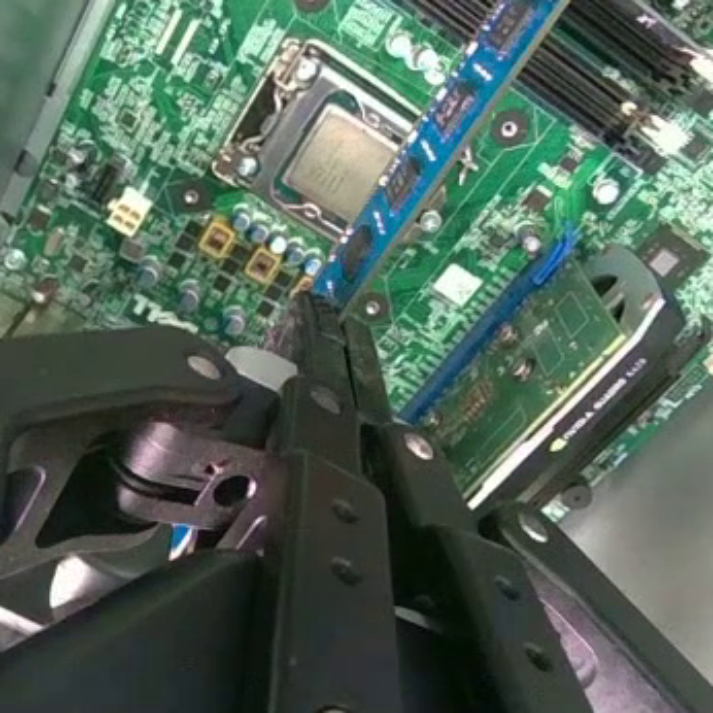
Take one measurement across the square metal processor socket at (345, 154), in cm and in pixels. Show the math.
Physical size: about 3.0 cm
Edge pixels: (315, 203), (365, 122)
Size in the image = sqrt((365 - 315)^2 + (203 - 122)^2) = 95 px
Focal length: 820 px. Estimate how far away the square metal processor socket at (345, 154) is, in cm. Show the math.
Distance = focal length * physical size / size in the image = 820 * 3.0 / 95 = 25.9 cm
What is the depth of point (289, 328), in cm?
16.2
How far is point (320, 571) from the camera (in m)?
0.083
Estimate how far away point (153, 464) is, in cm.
11.4
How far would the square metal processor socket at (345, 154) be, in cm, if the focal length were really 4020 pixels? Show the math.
Distance = focal length * physical size / size in the image = 4020 * 3.0 / 95 = 126.9 cm
